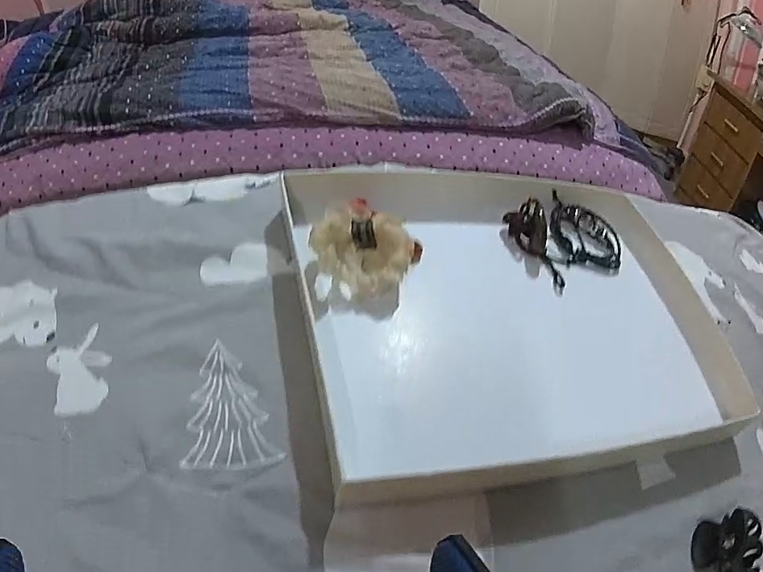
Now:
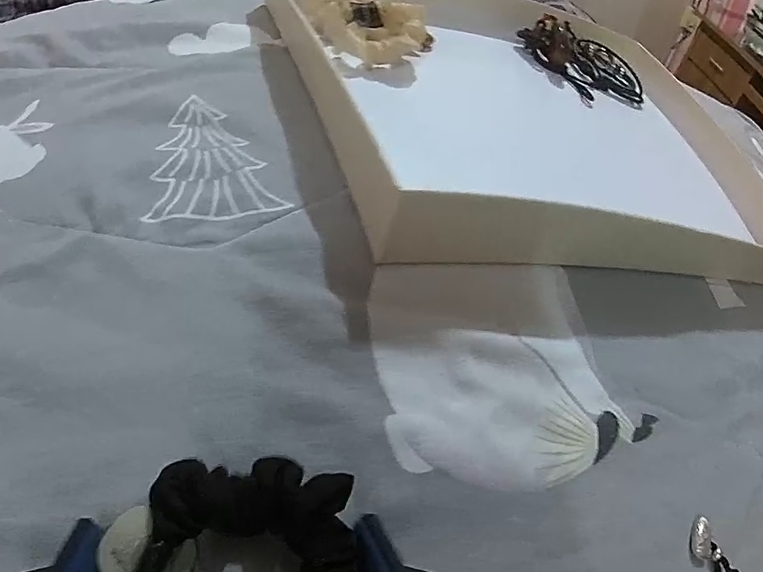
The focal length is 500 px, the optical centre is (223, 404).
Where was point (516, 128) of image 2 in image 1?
[478, 347]
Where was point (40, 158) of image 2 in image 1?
[104, 395]
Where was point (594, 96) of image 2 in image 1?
[567, 279]
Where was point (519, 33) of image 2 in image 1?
[505, 217]
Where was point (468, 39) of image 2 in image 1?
[457, 233]
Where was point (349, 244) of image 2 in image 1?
[319, 490]
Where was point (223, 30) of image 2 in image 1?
[244, 253]
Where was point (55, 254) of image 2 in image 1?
[121, 488]
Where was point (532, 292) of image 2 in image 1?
[452, 518]
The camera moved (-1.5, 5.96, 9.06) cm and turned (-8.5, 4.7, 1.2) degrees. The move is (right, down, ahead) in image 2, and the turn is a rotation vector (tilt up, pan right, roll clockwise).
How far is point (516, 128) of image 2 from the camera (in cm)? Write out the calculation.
In image 1: (478, 347)
Lens distortion: too large to triangulate
Depth ≈ 19.2 cm
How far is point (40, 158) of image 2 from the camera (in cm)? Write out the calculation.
In image 1: (104, 395)
Lens distortion: too large to triangulate
Depth ≈ 18.5 cm
